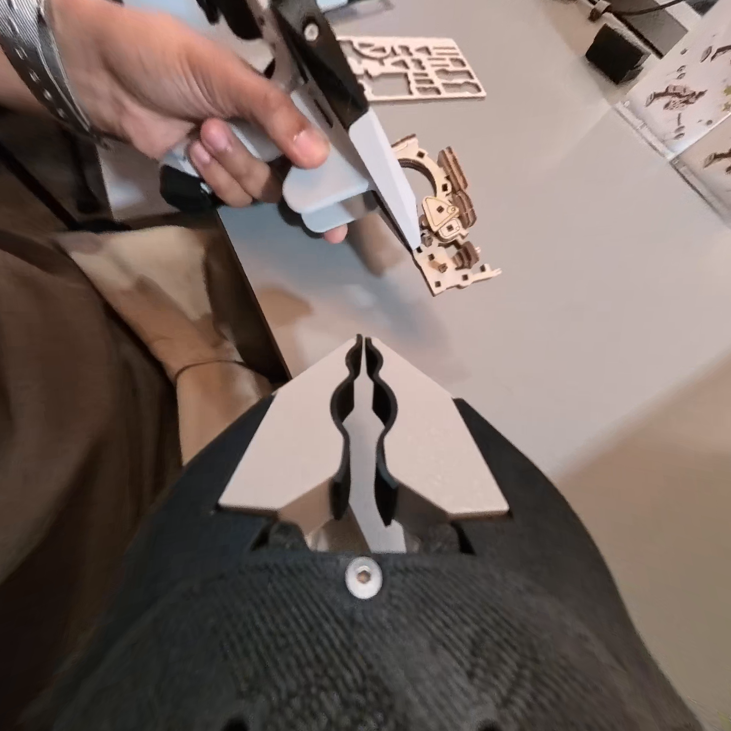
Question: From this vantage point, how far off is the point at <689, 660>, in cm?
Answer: 16.3 cm

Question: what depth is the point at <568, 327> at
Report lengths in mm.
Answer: 228 mm

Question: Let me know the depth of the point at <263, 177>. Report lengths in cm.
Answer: 18.3 cm

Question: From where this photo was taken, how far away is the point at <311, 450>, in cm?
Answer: 7.7 cm

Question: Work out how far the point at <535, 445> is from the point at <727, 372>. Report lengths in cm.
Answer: 18.1 cm

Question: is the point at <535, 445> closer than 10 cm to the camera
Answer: no

